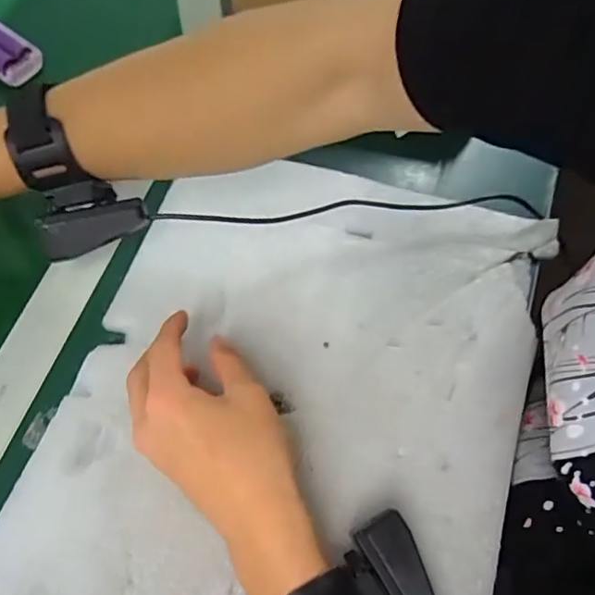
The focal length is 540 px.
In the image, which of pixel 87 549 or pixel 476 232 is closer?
pixel 87 549

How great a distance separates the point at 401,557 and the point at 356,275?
0.656ft

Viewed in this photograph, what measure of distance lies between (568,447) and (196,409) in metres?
0.19

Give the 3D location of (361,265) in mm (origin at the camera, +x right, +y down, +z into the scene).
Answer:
(44, -20, 399)

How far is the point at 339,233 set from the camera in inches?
16.27

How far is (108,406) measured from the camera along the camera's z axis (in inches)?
13.07

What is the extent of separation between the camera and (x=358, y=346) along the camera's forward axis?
1.191ft

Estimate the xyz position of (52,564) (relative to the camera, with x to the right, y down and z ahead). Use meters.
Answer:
(-0.140, 0.151, 0.272)

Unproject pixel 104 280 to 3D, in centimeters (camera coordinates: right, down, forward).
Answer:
(-14.1, -1.0, 39.1)

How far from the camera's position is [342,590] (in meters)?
0.23

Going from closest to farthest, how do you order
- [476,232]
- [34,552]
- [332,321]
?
[34,552]
[332,321]
[476,232]

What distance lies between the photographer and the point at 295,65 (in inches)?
12.12

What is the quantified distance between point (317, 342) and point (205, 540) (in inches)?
5.86

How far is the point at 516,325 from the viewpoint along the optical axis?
0.37 metres

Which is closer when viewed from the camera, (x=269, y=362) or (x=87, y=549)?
(x=87, y=549)

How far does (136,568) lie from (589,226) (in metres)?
0.39

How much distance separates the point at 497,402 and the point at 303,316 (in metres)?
0.14

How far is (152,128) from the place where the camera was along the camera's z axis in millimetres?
323

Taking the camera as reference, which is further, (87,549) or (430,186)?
(430,186)

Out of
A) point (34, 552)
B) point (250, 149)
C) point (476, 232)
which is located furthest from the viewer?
point (476, 232)

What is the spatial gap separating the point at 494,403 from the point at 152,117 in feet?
0.86

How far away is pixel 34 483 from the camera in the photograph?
29.8 cm

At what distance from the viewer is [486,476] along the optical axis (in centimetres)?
31.1
